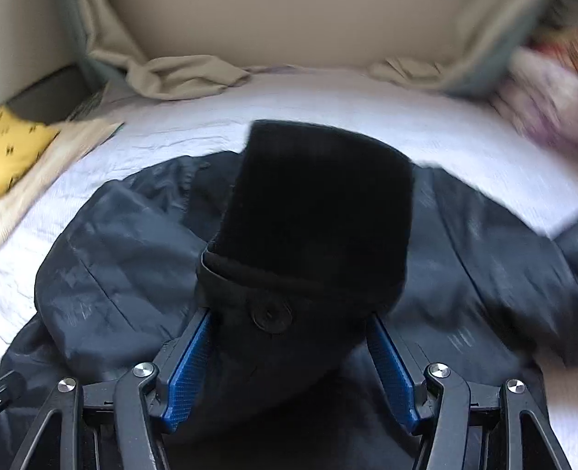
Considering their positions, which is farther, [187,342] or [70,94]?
[70,94]

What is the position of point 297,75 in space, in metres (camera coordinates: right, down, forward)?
(0.023, -0.461, 0.731)

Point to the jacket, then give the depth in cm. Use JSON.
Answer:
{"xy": [109, 259], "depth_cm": 22.9}

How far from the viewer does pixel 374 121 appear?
1.584 feet

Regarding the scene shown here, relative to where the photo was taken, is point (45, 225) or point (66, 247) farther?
point (45, 225)

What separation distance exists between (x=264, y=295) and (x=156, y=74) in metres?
0.882

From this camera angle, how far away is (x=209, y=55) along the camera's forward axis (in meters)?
0.778

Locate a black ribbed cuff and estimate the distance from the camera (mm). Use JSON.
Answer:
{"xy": [321, 204], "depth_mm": 92}

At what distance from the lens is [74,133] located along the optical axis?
1.859ft

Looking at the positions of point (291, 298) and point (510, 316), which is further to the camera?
point (510, 316)

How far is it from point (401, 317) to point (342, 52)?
0.836m

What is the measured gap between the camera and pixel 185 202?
0.326 metres

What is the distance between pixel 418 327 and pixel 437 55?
0.889 m

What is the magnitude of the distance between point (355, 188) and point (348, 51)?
34.00 inches

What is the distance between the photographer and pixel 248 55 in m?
0.778

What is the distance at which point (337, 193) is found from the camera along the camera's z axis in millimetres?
92

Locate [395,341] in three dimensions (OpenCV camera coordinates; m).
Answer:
(0.036, 0.035, 0.086)

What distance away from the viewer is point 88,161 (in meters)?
0.510

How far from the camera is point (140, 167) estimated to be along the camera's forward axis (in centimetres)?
44.8
